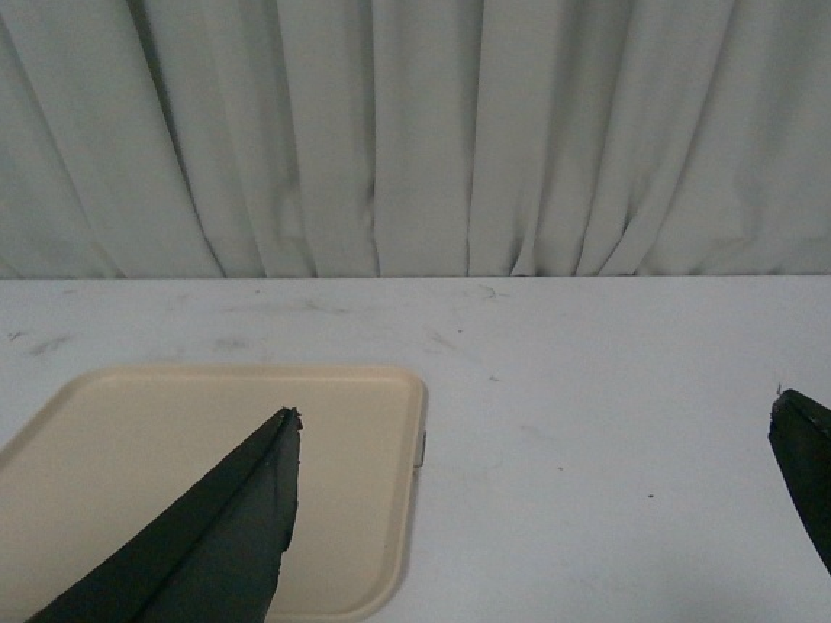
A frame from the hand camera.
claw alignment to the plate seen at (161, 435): 24.4 cm to the left, then 25.7 cm down
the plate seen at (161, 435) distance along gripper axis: 25.0 cm
